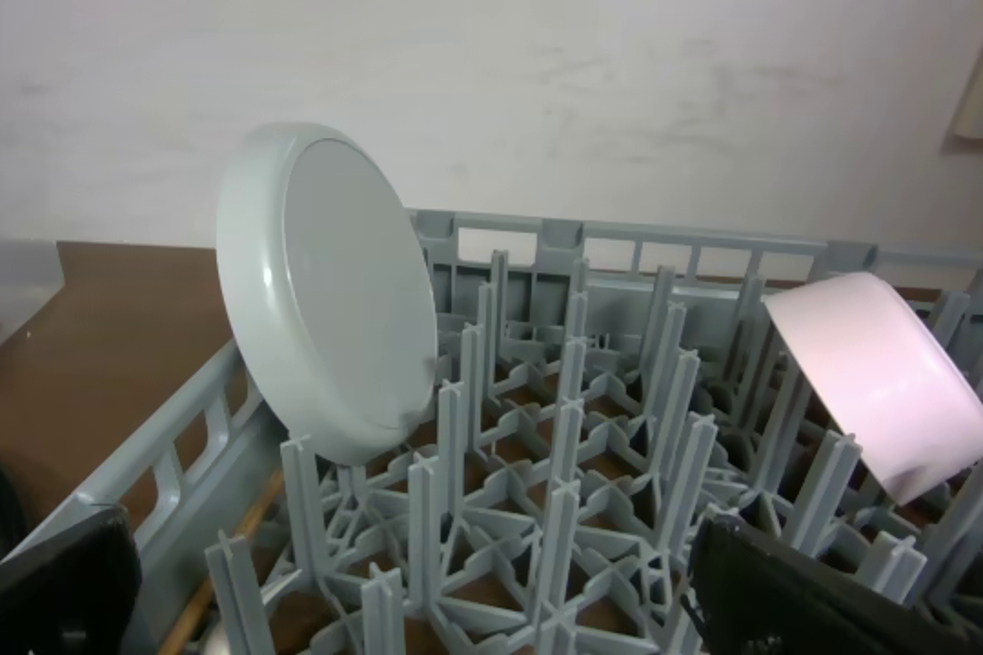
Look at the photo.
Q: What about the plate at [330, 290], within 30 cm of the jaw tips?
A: yes
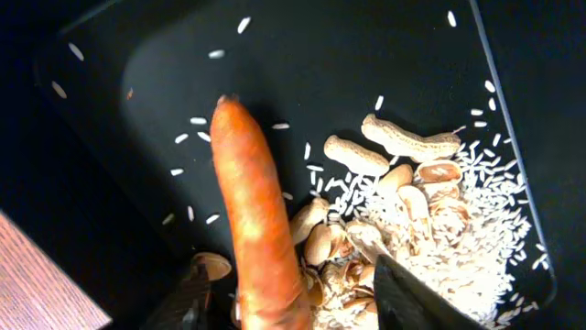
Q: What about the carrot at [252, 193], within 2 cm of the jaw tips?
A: no
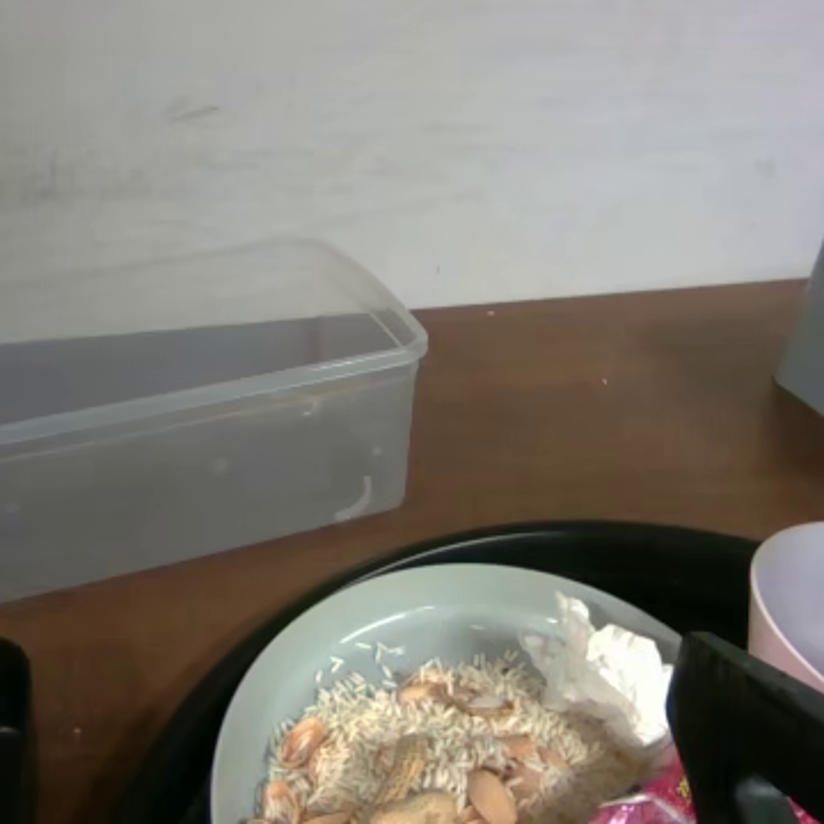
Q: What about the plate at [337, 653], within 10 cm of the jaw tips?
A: no
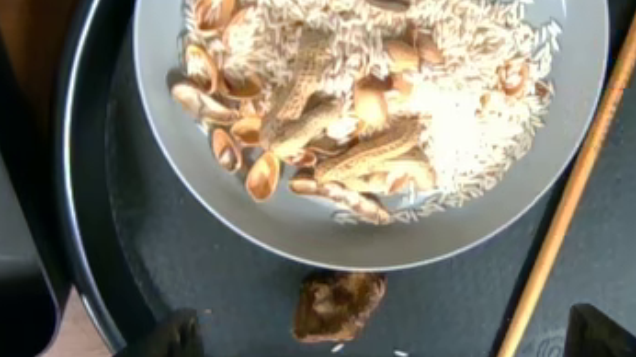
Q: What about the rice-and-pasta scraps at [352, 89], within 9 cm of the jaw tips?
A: no
